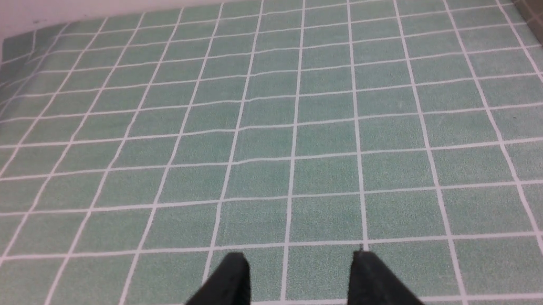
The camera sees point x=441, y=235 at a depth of 11.0in.
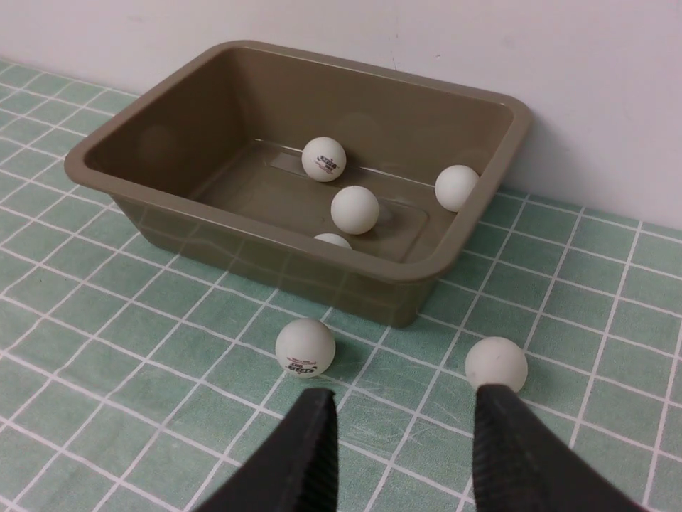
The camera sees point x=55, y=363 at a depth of 18.6in.
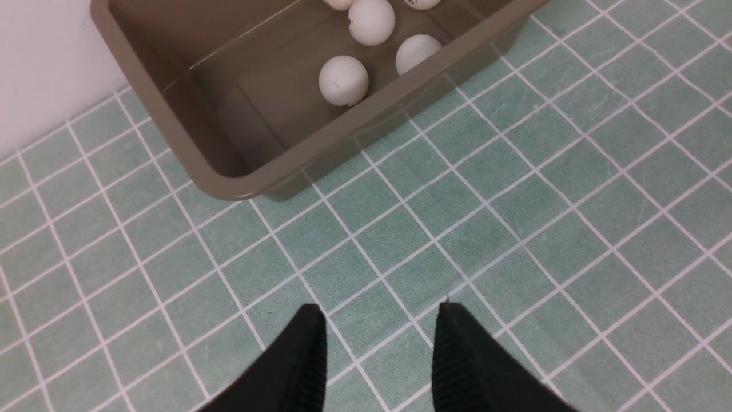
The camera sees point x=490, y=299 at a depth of 14.2in.
